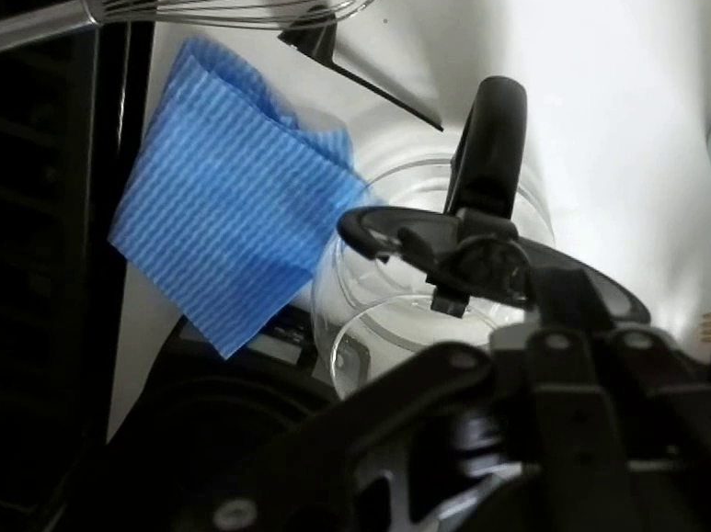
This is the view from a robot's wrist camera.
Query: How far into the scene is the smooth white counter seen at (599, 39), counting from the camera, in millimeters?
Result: 397
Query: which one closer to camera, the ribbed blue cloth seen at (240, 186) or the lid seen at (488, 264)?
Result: lid
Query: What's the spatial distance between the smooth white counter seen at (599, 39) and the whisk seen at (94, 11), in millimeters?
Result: 287
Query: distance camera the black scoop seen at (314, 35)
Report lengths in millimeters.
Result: 403
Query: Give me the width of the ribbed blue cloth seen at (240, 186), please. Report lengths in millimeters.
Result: 146
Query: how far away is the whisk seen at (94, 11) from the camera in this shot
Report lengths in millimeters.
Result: 375
